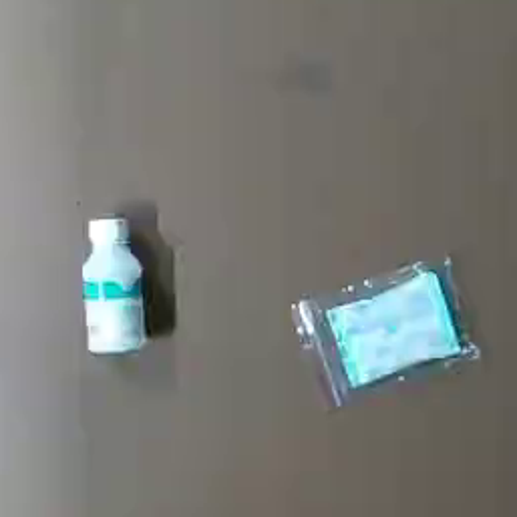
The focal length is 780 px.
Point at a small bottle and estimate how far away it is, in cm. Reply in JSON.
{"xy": [111, 270], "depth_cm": 57.5}
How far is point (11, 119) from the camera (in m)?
0.604
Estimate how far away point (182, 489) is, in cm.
64.2
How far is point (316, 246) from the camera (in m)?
0.607
